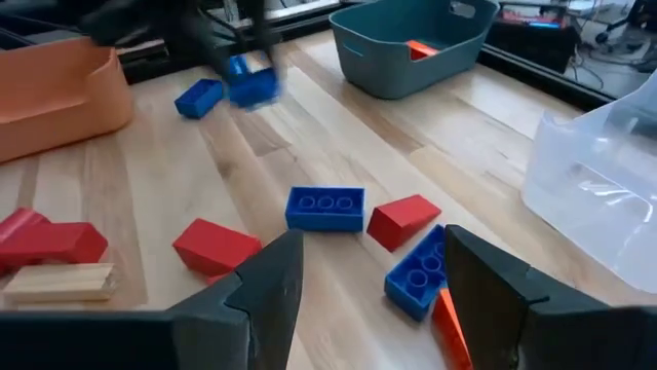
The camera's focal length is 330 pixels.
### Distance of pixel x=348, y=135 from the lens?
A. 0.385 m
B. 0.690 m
A.

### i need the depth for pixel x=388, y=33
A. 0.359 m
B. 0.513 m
B.

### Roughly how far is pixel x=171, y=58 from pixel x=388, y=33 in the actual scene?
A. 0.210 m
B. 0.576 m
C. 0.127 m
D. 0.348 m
D.

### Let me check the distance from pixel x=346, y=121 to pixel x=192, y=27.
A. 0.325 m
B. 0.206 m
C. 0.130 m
B.

